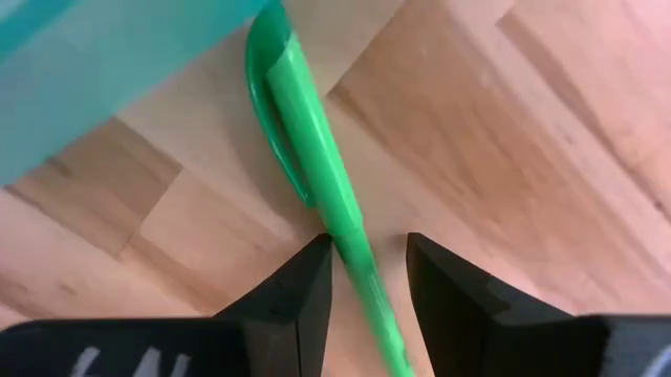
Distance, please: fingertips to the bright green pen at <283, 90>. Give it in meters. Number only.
0.055
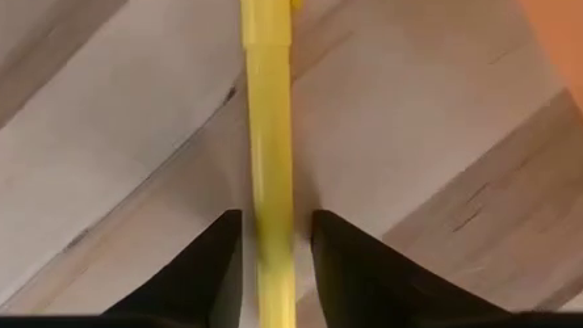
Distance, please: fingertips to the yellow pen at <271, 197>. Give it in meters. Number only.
0.011
